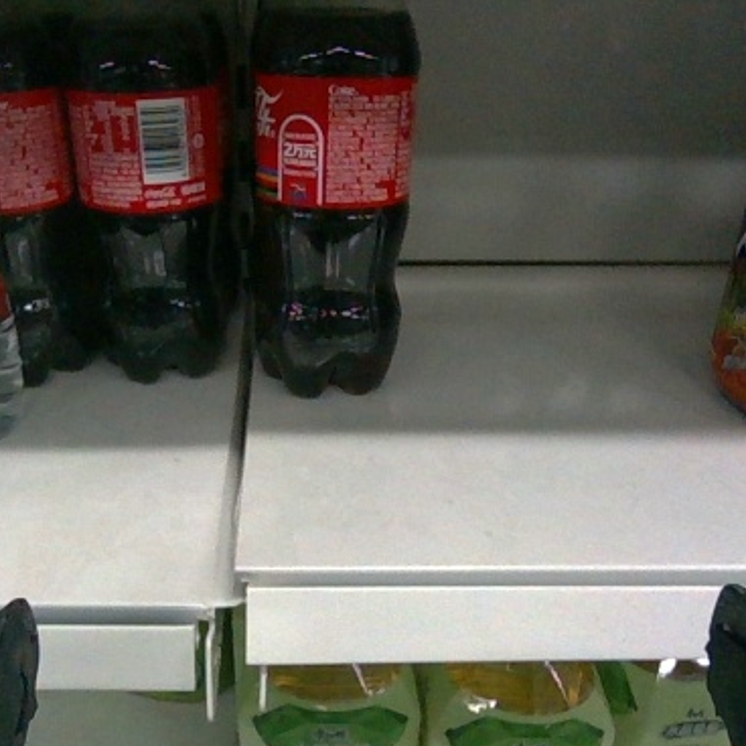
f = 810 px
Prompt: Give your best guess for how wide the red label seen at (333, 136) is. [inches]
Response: 3.0 inches.

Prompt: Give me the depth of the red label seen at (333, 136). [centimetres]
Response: 37.5 centimetres.

